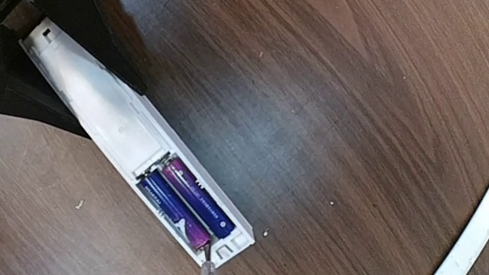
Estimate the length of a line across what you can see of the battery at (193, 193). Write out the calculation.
Real span ~ 4.4 cm
Opposite edges: (168, 163), (228, 235)
Apparent span = sqrt((228 - 168)**2 + (235 - 163)**2) = 94 px
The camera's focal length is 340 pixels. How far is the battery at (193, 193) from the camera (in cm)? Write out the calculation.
Distance from the camera = focal length * real span / apparent span = 340 * 4.4 / 94 = 15.9 cm
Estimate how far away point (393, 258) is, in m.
0.193
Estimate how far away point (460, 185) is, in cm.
19.3
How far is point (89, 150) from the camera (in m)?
0.176
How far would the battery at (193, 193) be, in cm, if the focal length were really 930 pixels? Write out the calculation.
Distance from the camera = focal length * real span / apparent span = 930 * 4.4 / 94 = 43.5 cm
